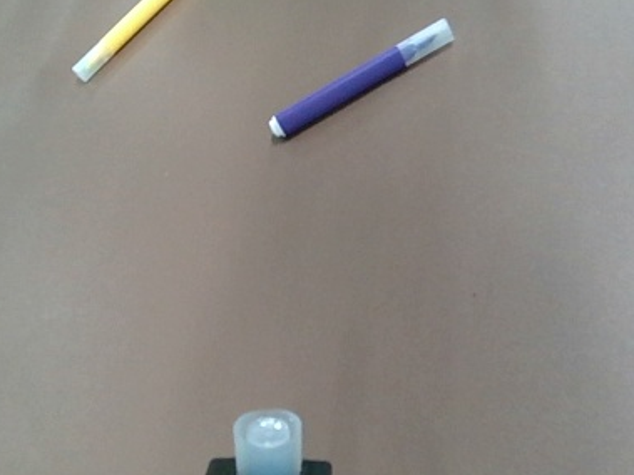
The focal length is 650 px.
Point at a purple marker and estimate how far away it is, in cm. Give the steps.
Pixel: (310, 109)
Edges: (273, 131), (449, 28)
Size in pixels = √((449 - 273)² + (131 - 28)²) = 204 px
Physical size ≈ 13.2 cm
Distance = focal length · physical size / size in pixels = 650 · 13.2 / 204 = 42.1 cm
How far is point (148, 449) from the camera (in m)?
0.352
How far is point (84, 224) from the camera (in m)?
0.464
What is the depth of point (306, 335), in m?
0.350
